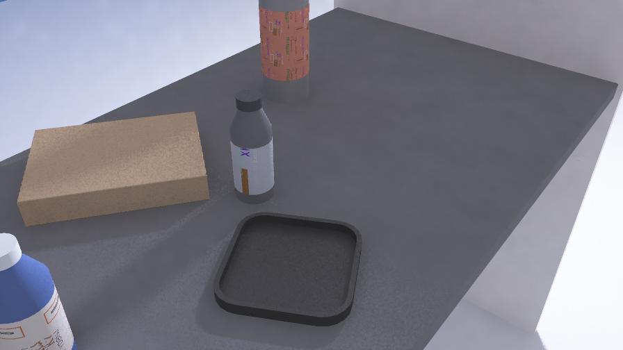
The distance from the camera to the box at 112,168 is 701 millimetres.
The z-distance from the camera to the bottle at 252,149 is 658 millimetres.
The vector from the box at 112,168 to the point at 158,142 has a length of 74 millimetres.
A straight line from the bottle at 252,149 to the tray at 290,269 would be 146 millimetres long.
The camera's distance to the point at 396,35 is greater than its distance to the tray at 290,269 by 534 millimetres.
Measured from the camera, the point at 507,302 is 1367 millimetres away.
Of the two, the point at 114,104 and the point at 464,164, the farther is the point at 114,104.
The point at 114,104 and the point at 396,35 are 1467 millimetres apart.
